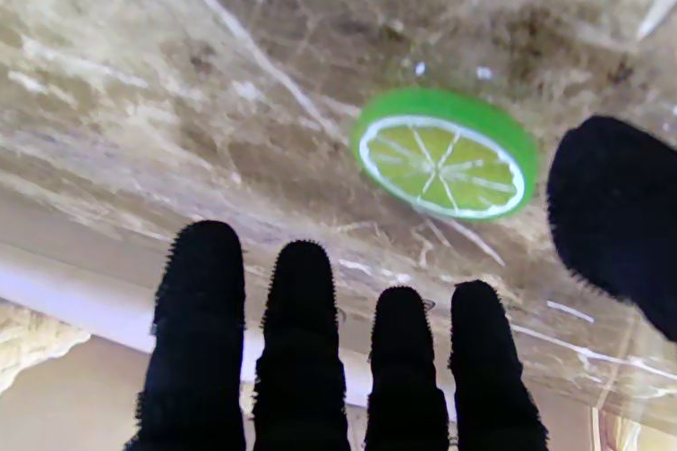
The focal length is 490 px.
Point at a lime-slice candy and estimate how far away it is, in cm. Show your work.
Position in the image: (443, 148)
Edges: (356, 129), (535, 179)
Span in the image = √((535 − 356)² + (179 − 129)²) = 186 px
Actual span ≈ 5.0 cm
Distance from the camera = focal length × actual span / span in the image = 490 × 5.0 / 186 = 13.2 cm
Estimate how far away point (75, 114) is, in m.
0.212
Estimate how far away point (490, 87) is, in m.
0.113
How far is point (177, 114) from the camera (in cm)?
18.0
